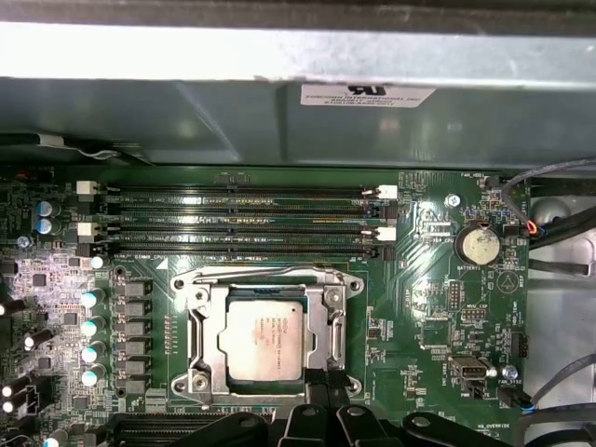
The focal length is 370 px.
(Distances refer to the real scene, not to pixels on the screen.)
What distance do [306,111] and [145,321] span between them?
147mm

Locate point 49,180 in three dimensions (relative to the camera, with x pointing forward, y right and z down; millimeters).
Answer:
(193, -131, -26)

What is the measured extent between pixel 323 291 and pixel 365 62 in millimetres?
154

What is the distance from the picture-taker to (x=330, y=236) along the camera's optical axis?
0.196 m

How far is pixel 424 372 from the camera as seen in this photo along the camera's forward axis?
202 mm

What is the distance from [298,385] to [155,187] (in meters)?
0.129

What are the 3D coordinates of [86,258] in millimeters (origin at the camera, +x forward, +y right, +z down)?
(192, -111, 15)

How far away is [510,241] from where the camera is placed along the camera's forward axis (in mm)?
200

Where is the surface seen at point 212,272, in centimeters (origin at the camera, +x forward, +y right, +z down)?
(19.6, -4.4, 2.3)

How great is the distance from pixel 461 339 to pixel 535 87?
18.2 centimetres

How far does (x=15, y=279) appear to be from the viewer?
19.5 centimetres

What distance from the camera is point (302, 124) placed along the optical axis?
115 mm

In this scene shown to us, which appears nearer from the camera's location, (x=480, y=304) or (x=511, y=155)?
(x=511, y=155)

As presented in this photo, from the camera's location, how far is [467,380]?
0.655 ft

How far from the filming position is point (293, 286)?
7.58 inches

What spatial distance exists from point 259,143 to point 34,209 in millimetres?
136

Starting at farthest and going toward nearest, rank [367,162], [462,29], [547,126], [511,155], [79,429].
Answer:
[79,429]
[367,162]
[511,155]
[547,126]
[462,29]

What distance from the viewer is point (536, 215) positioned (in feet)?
0.707

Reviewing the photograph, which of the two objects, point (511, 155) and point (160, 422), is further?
point (160, 422)

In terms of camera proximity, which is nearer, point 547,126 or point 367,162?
point 547,126

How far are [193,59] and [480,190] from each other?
7.44 inches

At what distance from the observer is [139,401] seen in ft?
0.651

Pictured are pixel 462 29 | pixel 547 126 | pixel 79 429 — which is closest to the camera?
pixel 462 29
